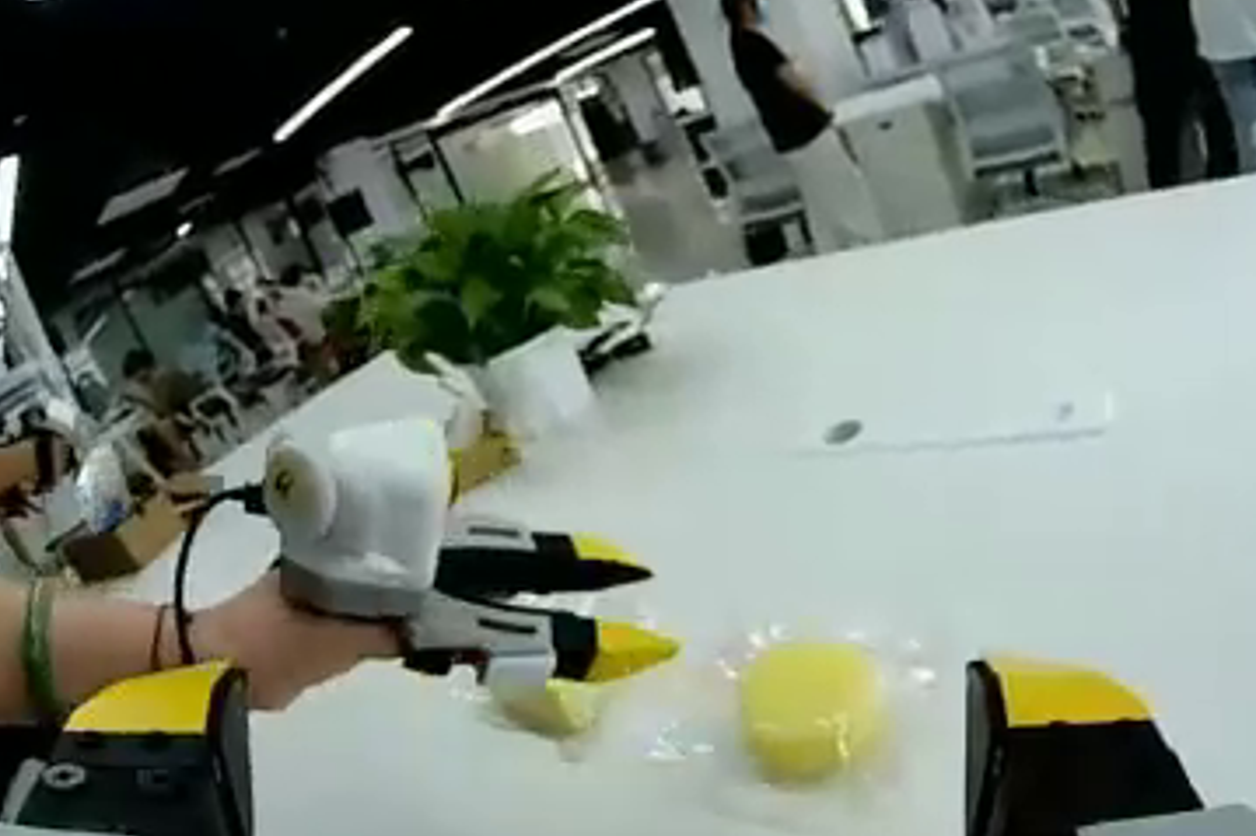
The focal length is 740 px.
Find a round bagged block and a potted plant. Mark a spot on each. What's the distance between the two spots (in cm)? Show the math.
Round bagged block: at (806, 708), depth ≈ 34.5 cm
Potted plant: at (498, 278), depth ≈ 90.8 cm
Gap across the image ≈ 36.7 cm
Depth gap = 90.8 - 34.5 = 56.3 cm
Distance = sqrt(gap across the image^2 + depth gap^2) = sqrt(36.7^2 + 56.3^2) = 67.2 cm
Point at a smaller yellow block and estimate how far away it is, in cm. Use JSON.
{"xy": [551, 704], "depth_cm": 44.7}
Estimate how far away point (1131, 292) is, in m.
0.65
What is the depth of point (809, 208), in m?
3.18
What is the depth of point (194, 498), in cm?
130.6
